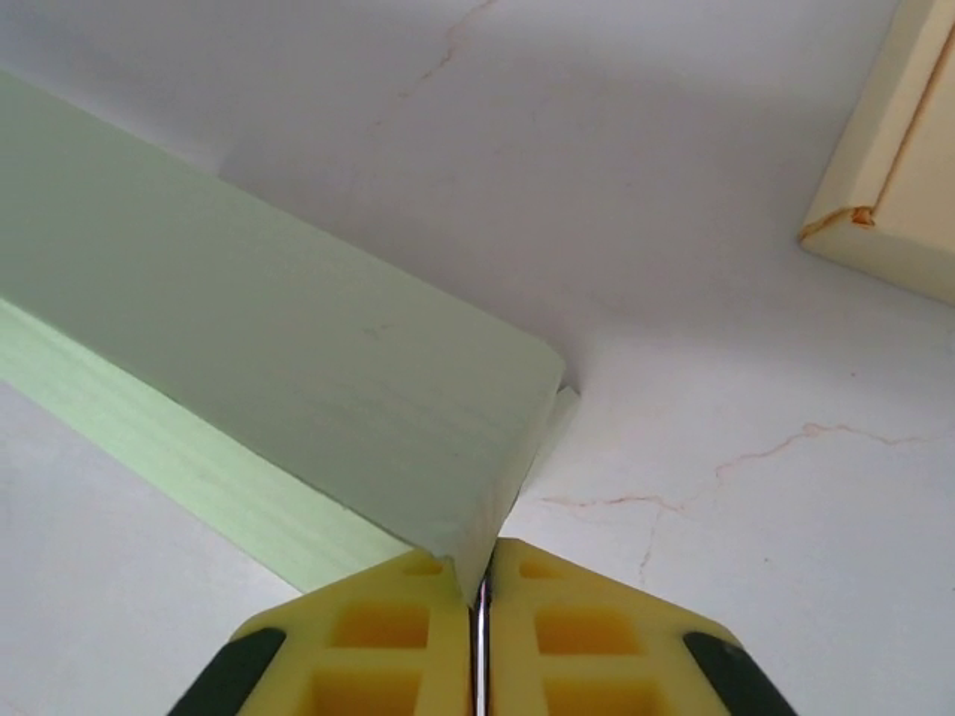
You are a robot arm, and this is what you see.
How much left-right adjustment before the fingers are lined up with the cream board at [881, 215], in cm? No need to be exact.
Approximately 9 centimetres to the right.

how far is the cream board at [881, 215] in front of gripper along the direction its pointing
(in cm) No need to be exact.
Approximately 6 centimetres.

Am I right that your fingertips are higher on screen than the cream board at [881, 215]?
No.

